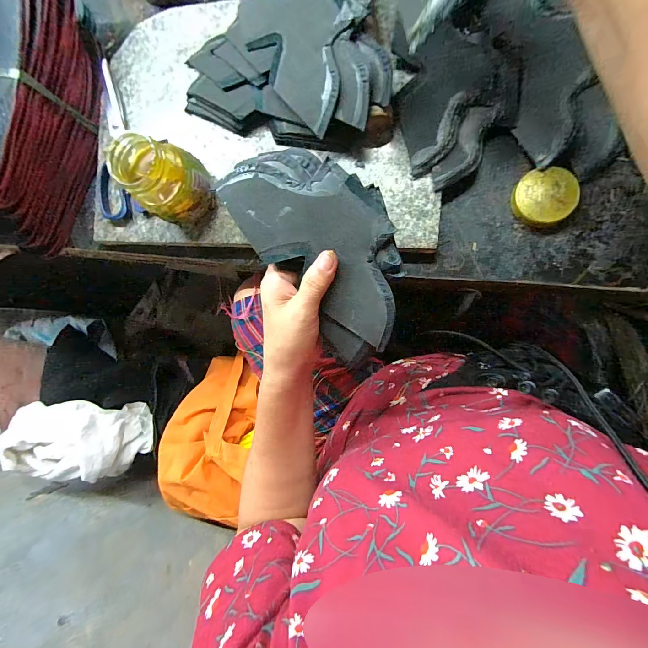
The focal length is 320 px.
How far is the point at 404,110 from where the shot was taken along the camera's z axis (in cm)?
32.1

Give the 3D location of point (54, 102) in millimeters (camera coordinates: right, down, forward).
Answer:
(-301, -247, 356)

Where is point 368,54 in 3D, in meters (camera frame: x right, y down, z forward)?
(0.041, -0.248, 0.293)

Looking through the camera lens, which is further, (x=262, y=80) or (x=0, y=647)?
(x=0, y=647)

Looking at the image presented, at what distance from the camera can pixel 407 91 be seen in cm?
31.9

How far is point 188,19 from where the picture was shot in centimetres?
36.5

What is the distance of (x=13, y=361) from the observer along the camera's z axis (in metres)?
0.714

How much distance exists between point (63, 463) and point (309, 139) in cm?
68.0

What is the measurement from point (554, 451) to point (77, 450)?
2.327 feet

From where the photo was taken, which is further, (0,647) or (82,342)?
(82,342)

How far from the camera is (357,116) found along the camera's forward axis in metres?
0.296

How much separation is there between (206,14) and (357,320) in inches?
15.61

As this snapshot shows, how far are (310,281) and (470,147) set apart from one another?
0.704ft

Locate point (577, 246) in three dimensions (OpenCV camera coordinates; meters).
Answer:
(0.246, -0.075, 0.309)

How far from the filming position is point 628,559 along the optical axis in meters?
0.158

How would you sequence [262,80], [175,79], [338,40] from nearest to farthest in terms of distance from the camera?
[338,40] < [262,80] < [175,79]

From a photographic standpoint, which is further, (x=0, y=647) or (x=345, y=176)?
(x=0, y=647)

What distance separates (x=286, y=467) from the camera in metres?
0.327

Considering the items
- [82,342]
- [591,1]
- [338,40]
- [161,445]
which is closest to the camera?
[591,1]

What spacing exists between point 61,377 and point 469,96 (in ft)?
2.630

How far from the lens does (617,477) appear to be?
0.618 feet

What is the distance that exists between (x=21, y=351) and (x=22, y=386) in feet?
0.255

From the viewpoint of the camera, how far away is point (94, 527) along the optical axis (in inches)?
22.81
